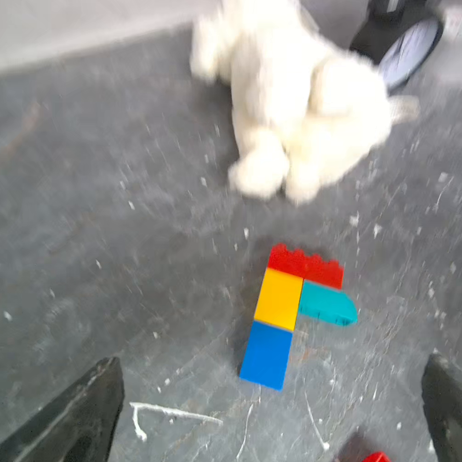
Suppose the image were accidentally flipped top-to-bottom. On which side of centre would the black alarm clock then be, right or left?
Right.
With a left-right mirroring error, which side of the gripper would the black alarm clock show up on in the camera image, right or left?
Left.
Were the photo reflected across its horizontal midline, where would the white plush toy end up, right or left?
Right.
